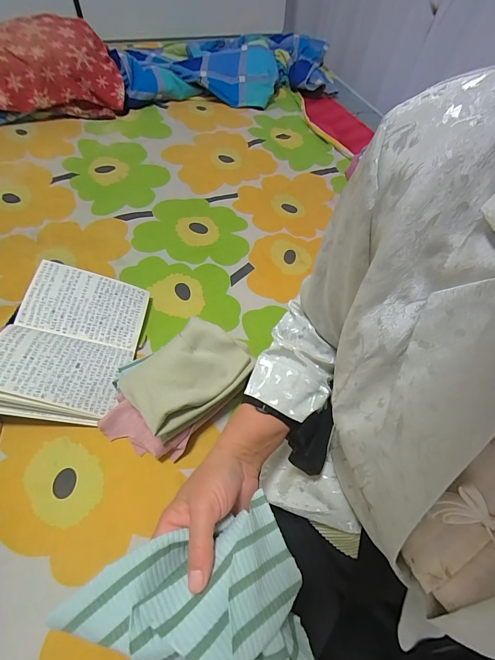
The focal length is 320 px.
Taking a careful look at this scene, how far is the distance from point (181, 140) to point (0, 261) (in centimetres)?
68.8

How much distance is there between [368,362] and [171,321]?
1.761 feet

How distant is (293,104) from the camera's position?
1.20 meters

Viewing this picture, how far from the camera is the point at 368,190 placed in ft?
0.63

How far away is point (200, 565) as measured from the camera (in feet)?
0.82

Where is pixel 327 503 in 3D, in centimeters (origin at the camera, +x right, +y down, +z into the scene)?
(8.5, 18.4, 34.3)

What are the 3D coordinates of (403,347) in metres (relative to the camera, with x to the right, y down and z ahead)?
(0.102, 0.011, 0.206)

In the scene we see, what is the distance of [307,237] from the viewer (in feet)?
2.77

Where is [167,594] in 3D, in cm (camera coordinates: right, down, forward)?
(-5.8, 19.5, 24.3)

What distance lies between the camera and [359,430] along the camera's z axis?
0.24 meters

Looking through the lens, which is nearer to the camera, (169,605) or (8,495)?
(169,605)

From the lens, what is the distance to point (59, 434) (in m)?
0.54

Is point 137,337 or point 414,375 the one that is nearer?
point 414,375

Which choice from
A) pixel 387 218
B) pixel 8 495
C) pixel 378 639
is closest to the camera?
pixel 387 218

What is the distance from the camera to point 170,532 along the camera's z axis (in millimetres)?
270

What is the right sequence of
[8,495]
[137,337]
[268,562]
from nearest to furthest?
[268,562], [8,495], [137,337]

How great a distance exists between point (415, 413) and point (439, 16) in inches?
62.54

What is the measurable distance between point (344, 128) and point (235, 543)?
1345mm

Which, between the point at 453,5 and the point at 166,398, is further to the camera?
the point at 453,5

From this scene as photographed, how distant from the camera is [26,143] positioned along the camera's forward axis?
3.368 feet

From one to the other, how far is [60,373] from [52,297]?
154 mm

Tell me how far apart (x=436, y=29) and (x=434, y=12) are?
0.07 m

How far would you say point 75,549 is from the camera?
46.5 cm
